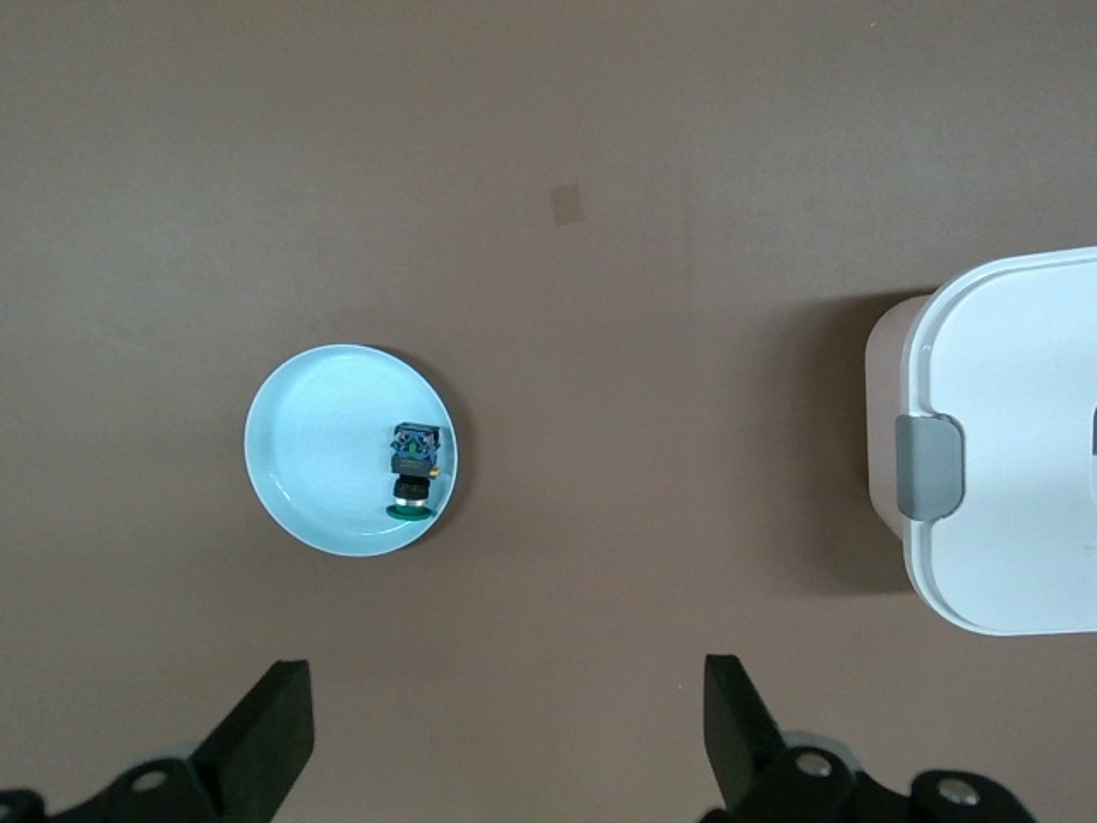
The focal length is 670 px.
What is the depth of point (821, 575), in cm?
57.1
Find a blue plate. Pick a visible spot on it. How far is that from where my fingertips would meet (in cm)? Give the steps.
Where the fingertips would meet: at (512, 670), depth ≈ 16.4 cm
Blue plate: at (326, 412), depth ≈ 57.4 cm
Forward = object depth - fingertip depth = 57.4 - 16.4 = 41.0 cm
Right of the fingertips ≈ -18.6 cm
Down from the fingertips ≈ -6.8 cm
Distance = √(forward² + right² + down²) = √(41.0² + (-18.6)² + (-6.8)²) = 45.5 cm
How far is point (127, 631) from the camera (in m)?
0.624
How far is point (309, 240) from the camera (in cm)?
55.3
